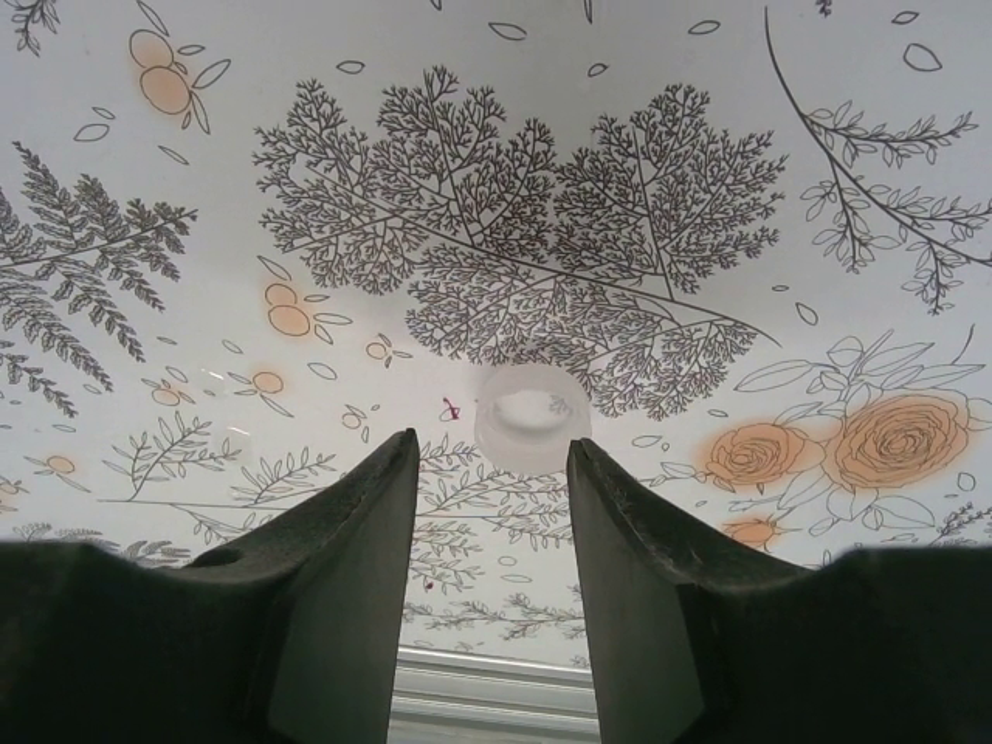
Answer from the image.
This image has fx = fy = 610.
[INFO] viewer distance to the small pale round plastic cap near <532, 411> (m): 0.179
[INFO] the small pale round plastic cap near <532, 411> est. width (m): 0.033
